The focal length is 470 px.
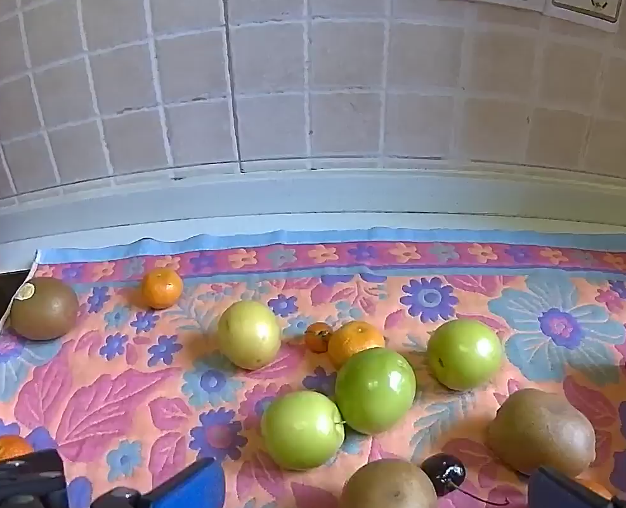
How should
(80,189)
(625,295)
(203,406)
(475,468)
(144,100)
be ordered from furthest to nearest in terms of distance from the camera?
(80,189)
(144,100)
(625,295)
(203,406)
(475,468)

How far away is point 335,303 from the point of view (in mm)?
390

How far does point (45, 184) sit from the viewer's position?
0.514m

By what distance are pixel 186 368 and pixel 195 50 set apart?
0.302 m

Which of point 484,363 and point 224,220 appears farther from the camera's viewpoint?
point 224,220

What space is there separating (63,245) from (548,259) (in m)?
0.538

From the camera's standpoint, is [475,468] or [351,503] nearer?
[351,503]

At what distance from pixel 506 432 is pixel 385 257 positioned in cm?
22.4

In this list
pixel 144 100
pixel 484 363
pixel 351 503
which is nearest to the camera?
pixel 351 503

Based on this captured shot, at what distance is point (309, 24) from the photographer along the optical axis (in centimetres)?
41.4

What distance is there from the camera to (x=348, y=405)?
0.273 metres

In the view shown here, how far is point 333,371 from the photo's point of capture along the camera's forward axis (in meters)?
0.330

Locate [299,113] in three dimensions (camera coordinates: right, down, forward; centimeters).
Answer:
(-1.7, -14.4, 46.8)

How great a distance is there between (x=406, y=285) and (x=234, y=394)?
177 millimetres

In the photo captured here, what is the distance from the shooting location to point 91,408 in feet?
1.034

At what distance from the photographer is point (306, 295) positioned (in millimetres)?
400

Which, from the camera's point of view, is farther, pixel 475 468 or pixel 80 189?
pixel 80 189

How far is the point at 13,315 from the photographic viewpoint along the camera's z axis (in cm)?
35.7

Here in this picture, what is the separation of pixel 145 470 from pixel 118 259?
254 mm

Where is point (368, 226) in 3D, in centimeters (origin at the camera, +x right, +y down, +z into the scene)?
(5.6, -2.9, 48.9)

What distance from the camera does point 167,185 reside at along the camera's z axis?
50.5 cm

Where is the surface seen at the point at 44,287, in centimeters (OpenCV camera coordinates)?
(-23.6, 1.7, 36.7)

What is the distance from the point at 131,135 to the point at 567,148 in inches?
18.53
